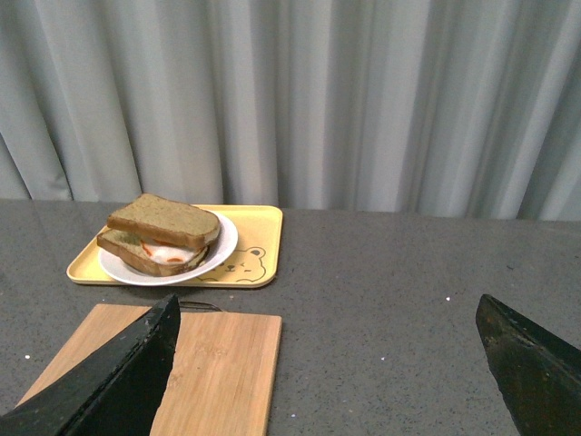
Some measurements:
Would moving the gripper 20 cm in its pointing direction leave it still before the slice near 176,222?
A: No B: Yes
Answer: B
Give me the side offset to the slice near 176,222, measured from the fingertips.
A: right by 17.2 cm B: left by 17.2 cm
Answer: B
